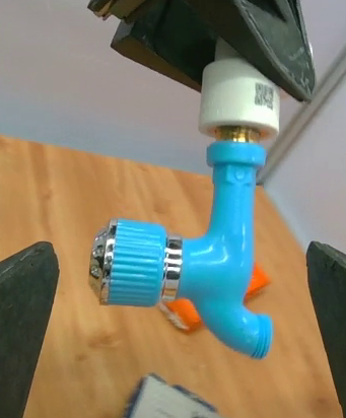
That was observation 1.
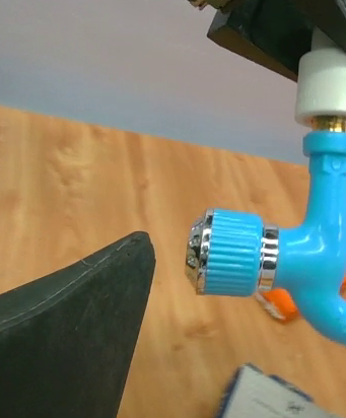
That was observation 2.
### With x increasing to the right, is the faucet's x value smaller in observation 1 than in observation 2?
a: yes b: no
a

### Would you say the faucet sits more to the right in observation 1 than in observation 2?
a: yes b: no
b

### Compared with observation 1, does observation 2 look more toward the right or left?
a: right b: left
b

